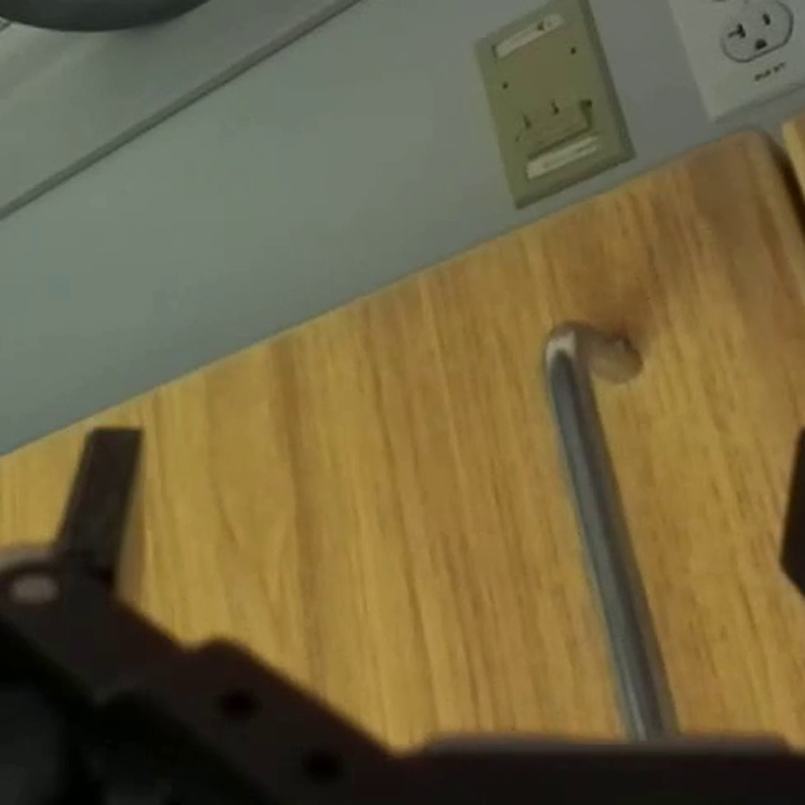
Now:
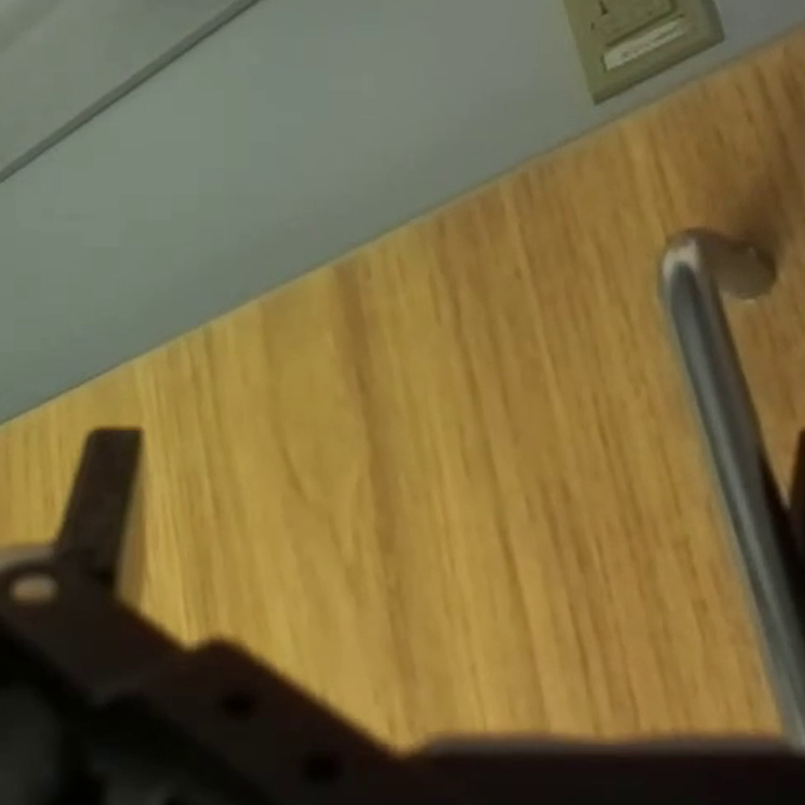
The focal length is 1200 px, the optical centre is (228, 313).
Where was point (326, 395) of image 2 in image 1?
[260, 456]
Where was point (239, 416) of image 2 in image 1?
[181, 473]
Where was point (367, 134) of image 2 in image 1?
[305, 225]
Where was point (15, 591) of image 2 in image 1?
on the gripper
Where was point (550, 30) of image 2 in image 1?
[479, 138]
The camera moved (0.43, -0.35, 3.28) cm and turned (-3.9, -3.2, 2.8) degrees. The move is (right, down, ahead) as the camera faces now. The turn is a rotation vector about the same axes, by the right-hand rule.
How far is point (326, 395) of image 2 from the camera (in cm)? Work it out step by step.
Match in image 1: (260, 456)
Lens distortion: small
With the camera's turn undone = (260, 456) rotated by (3.9, 3.2, -2.8) degrees = (332, 371)
Parallax in y = 371 - 395 = -24 px
Pixels from centre = 371 - 313 = 58 px
Depth = (focal length * move down - pixels from centre * move ahead) / parallax = (1200 * (-0.35) - 58 * 3.28) / (-24) = (-420 - 190.24) / (-24) = -610.24 / (-24) = 25.4 cm
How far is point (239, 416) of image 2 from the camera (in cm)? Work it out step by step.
Match in image 1: (181, 473)
Lens distortion: small
With the camera's turn undone = (181, 473) rotated by (3.9, 3.2, -2.8) degrees = (254, 391)
Parallax in y = 391 - 416 = -25 px
Pixels from centre = 391 - 313 = 78 px
Depth = (focal length * move down - pixels from centre * move ahead) / parallax = (1200 * (-0.35) - 78 * 3.28) / (-25) = (-420 - 255.84) / (-25) = -675.84 / (-25) = 27.0 cm
